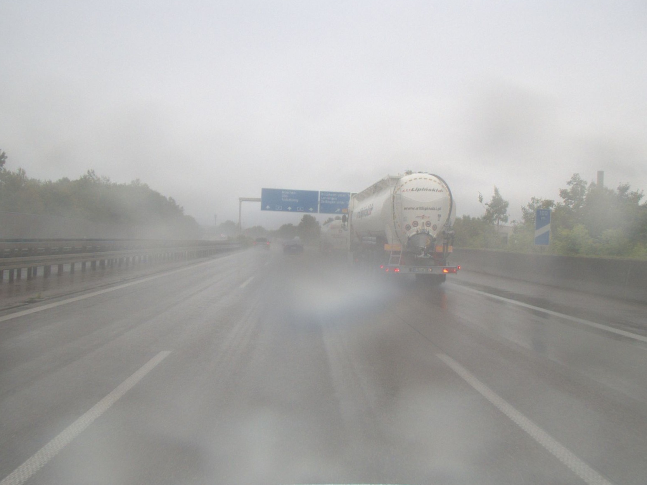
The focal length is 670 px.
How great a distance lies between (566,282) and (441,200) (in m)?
10.2

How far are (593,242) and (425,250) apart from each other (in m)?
12.6

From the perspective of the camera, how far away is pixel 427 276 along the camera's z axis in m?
21.2

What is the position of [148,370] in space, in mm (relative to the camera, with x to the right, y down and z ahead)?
(-2060, 1425, 7818)

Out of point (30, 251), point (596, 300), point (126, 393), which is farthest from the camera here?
point (596, 300)

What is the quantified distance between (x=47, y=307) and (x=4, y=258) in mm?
7609

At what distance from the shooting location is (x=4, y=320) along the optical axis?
12028 millimetres

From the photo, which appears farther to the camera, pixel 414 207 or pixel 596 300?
pixel 596 300

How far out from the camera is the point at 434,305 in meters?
21.4

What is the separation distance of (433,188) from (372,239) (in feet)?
18.4

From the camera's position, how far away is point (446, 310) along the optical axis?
844 inches

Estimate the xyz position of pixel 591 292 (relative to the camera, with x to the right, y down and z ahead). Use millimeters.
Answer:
(11203, 2006, 28002)

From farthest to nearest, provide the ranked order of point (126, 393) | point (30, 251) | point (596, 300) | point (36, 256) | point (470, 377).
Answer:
point (596, 300)
point (36, 256)
point (30, 251)
point (470, 377)
point (126, 393)

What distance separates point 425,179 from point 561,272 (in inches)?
409

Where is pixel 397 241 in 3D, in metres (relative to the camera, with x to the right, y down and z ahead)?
(2.39, -0.04, 21.47)

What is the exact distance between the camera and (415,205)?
21109mm

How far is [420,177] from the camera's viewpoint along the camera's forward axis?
2119 centimetres

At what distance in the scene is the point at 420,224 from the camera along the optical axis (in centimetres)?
2103

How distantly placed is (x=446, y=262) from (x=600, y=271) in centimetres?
991

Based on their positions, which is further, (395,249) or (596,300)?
(596,300)

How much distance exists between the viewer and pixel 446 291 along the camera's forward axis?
69.7ft

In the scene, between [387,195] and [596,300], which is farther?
[596,300]

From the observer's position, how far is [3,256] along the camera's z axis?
67.4 ft
